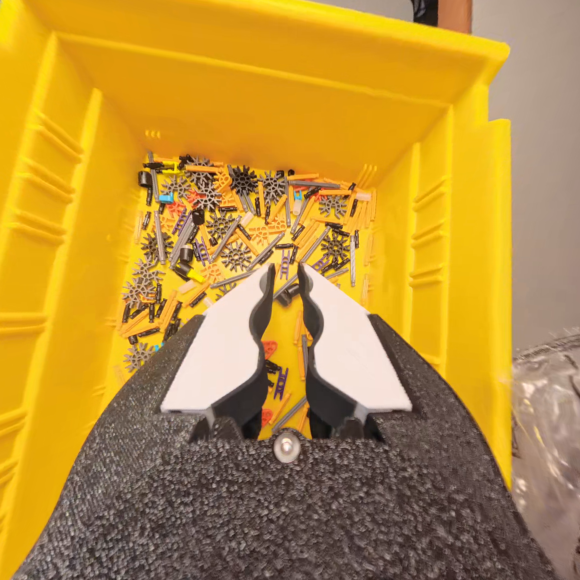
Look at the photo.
- The point at <518, 515> — depth in cm? Number only.
= 4.6
- camera to the point at <31, 500> distance pls
Answer in cm. Number only.
= 12.6
- Estimate the real-world distance between the point at <520, 106> and the point at <518, 515>. Answer in cm. Number only.
= 21.1
- Quick one: depth of the point at <229, 375> in cm? Number only.
= 7.1
- Based on this photo, what's the distance between the point at <31, 500> and the point at <233, 444> in cm? Number only.
= 16.2
- Guess how far the point at <62, 3> is from the lens. Answer in cm. Number only.
= 10.3
- Which is further into the scene, the point at <520, 106> or the point at <431, 34>?
= point at <520, 106>
